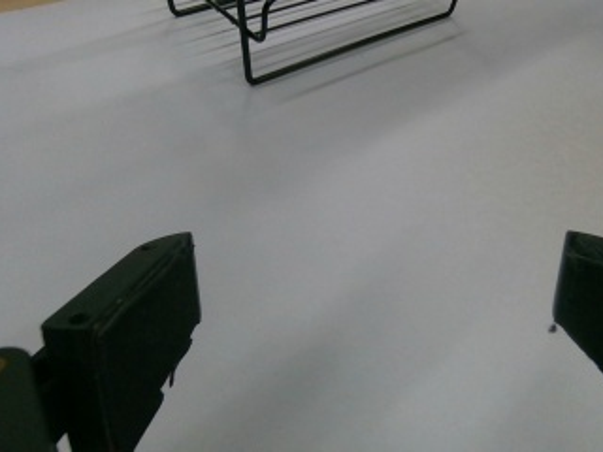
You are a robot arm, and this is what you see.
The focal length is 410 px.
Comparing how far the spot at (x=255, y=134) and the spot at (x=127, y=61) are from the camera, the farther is the spot at (x=127, y=61).
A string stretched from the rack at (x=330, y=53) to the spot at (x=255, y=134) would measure 3.9 inches.
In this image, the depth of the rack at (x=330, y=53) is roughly 11.3 inches.
